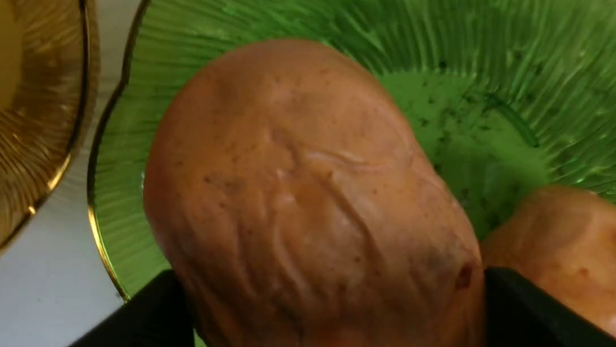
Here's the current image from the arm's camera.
- Range to the spot at pixel [230, 175] in cm? Format: JSON
- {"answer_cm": 8.9}
- Range to the spot at pixel [421, 335] in cm? Format: JSON
- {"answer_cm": 9.3}
- Range to the spot at pixel [200, 102] in cm? Format: JSON
- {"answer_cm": 9.7}
- Range to the spot at pixel [156, 161] in cm? Format: JSON
- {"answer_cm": 9.6}
- Range to the spot at pixel [352, 36] in cm? Format: JSON
- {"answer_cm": 21.0}
- Range to the spot at pixel [303, 8] in cm? Format: JSON
- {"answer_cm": 20.3}
- From where this photo was taken, how far away is the spot at pixel [233, 313] in cm? Format: JSON
- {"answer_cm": 9.3}
- Give me the direct distance from the spot at pixel [303, 8] to the spot at pixel [421, 335]. (in cm) Format: JSON
- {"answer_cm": 14.7}
